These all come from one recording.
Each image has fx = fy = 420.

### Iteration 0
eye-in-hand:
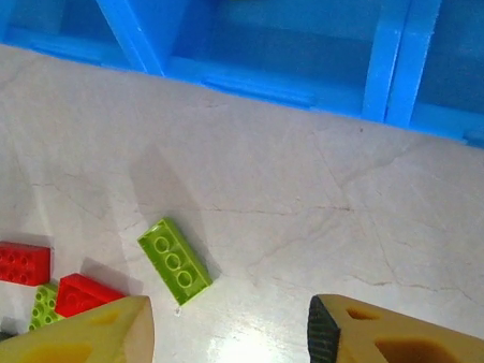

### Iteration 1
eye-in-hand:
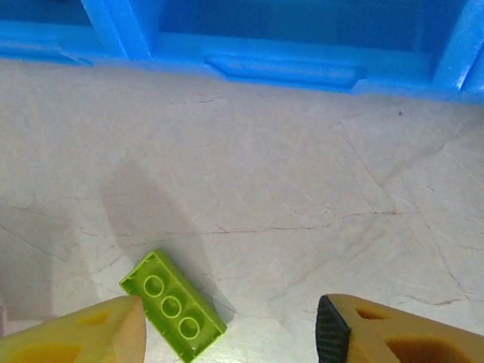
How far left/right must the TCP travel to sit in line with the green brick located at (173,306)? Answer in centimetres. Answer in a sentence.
The sideways correction needed to align the end effector with the green brick located at (173,306) is 3.3 centimeters left.
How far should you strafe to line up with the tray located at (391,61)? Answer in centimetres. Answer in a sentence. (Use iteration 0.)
The lateral shift required before the jaws line up with the tray located at (391,61) is 7.2 centimeters right.
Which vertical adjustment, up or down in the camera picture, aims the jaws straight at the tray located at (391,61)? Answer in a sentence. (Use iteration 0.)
Judging by the wrist camera, the tool tip reaches alignment with the tray located at (391,61) by moving up.
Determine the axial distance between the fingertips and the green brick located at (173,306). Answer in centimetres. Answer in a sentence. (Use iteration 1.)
In the gripper's forward direction, the gap from the tips to the green brick located at (173,306) measures 12.0 centimeters.
